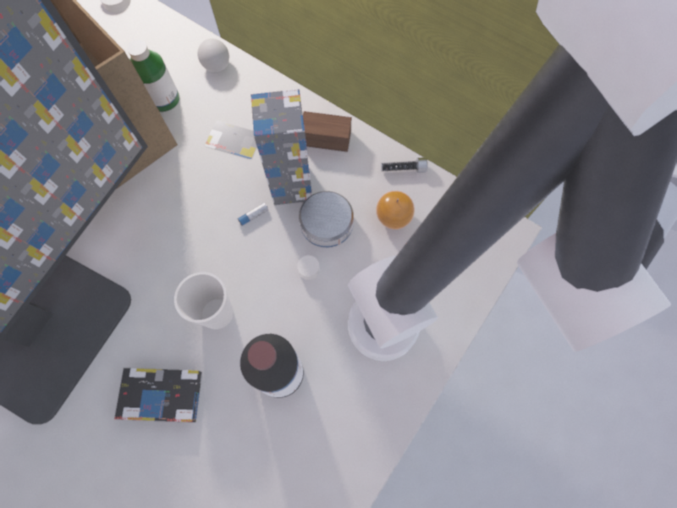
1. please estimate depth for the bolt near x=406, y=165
80.6 cm from the camera.
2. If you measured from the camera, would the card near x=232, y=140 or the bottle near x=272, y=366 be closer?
Going with the bottle.
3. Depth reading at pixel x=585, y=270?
Somewhere near 35.4 cm.
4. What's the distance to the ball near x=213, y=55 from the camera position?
It's 84.6 cm away.
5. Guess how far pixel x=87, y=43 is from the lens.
Depth: 84.6 cm.
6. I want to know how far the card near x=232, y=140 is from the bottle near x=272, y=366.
About 44.1 cm, straight-line.
